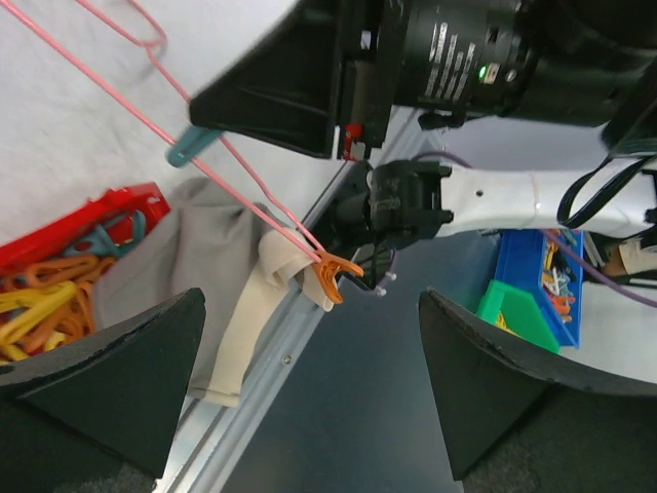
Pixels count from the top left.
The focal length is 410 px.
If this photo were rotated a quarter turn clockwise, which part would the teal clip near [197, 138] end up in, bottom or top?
top
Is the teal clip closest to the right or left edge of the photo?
left
